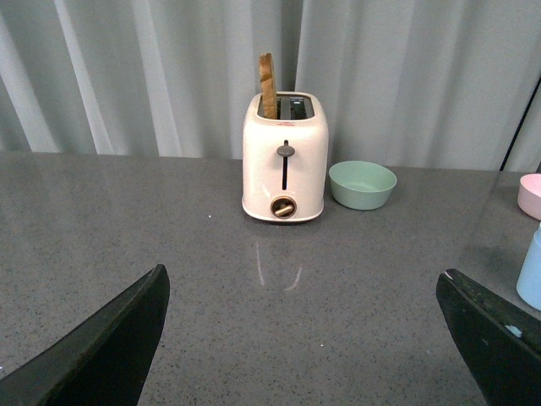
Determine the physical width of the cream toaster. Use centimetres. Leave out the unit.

12.3

